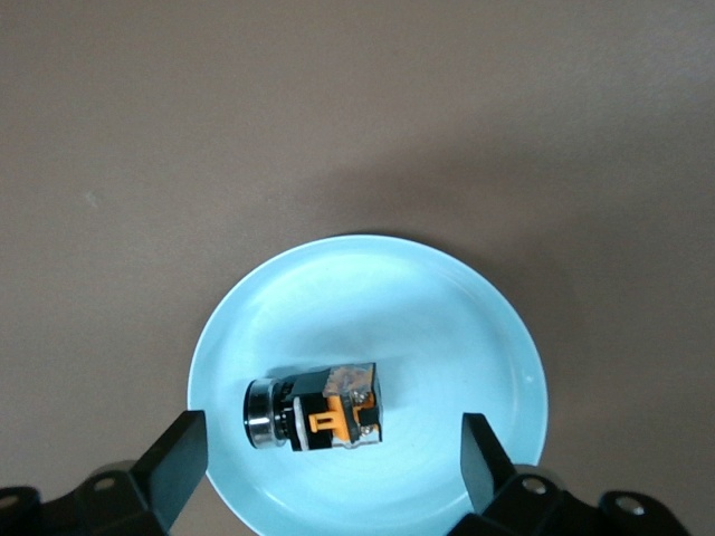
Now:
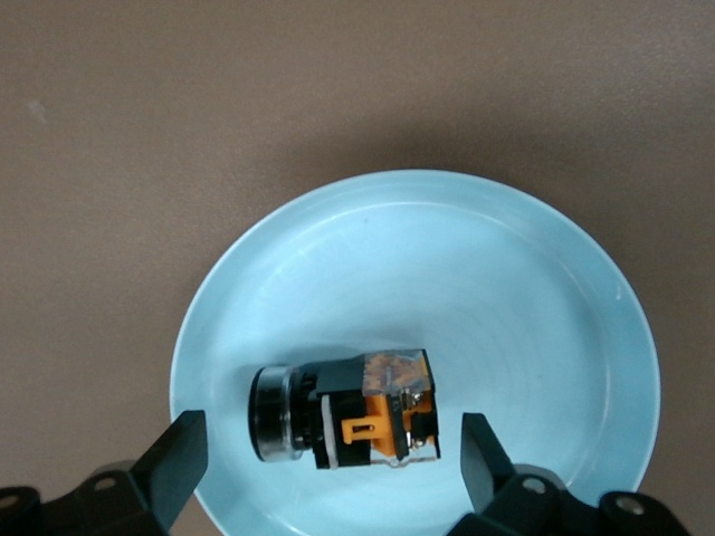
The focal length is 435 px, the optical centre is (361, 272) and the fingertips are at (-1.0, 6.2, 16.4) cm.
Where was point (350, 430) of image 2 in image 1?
[315, 422]
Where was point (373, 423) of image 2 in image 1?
[332, 417]
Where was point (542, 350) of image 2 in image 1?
[465, 361]
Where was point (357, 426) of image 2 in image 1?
[321, 419]
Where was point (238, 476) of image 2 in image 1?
[237, 458]
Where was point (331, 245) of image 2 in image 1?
[303, 287]
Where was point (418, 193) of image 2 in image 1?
[367, 249]
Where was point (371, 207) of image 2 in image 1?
[331, 259]
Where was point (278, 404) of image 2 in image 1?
[265, 406]
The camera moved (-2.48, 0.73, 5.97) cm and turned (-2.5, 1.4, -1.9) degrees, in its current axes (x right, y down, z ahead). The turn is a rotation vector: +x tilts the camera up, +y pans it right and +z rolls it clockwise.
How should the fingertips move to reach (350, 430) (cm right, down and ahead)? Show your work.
Same point in image 1: (315, 422)
Lens distortion: small
Without the rotation = (315, 422) rotated by (2.5, -1.4, 1.9) degrees = (300, 400)
Parallax in x = 300 - 350 = -50 px
Pixels from centre = 300 - 361 = -61 px
Depth = (focal length * move right - pixels from centre * move ahead) / parallax = (435 * (-2.48) - (-61) * 5.97) / (-50) = (-1078.8 - (-364.17)) / (-50) = -714.63 / (-50) = 14.3 cm
Right of the camera = (x - centre x) * depth / focal length = (350 - 361) * 14.3 / 435 = -0.4 cm
Down from the camera = (y - centre y) * depth / focal length = (430 - 272) * 14.3 / 435 = 5.2 cm
From the fingertips = (right, down, depth) - fingertips = (-0.4, 5.2, 14.3) - (-1.0, 6.2, 16.4) = (0.6, -1.0, -2.1) cm
Between the fingers? maybe
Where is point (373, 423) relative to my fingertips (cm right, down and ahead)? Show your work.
Same point in image 1: (332, 417)
Lens distortion: small
Without the rotation = (332, 417) rotated by (2.5, -1.4, 1.9) degrees = (317, 395)
Parallax in x = 317 - 373 = -56 px
Pixels from centre = 317 - 361 = -44 px
Depth = (focal length * move right - pixels from centre * move ahead) / parallax = (435 * (-2.48) - (-44) * 5.97) / (-56) = (-1078.8 - (-262.68)) / (-56) = -816.12 / (-56) = 14.6 cm
Right of the camera = (x - centre x) * depth / focal length = (373 - 361) * 14.6 / 435 = 0.4 cm
Down from the camera = (y - centre y) * depth / focal length = (423 - 272) * 14.6 / 435 = 5.1 cm
From the fingertips = (right, down, depth) - fingertips = (0.4, 5.1, 14.6) - (-1.0, 6.2, 16.4) = (1.4, -1.1, -1.8) cm
Between the fingers? maybe
